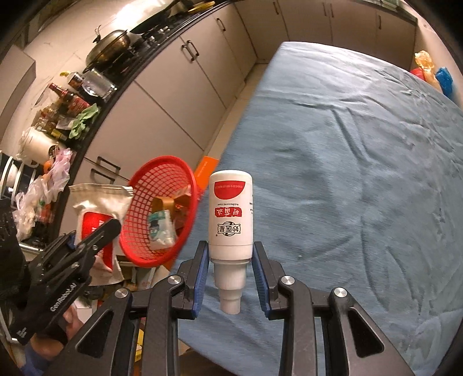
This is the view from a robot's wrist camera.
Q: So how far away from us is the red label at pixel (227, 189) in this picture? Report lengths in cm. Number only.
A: 11.0
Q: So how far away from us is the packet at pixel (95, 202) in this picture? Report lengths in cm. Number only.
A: 14.7
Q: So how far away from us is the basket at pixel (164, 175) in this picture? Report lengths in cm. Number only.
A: 36.8
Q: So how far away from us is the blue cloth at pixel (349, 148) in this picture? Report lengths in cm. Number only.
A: 20.3
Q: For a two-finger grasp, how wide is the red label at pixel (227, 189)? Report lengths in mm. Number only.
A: 12
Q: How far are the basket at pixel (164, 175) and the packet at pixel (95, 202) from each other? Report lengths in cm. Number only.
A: 22.8
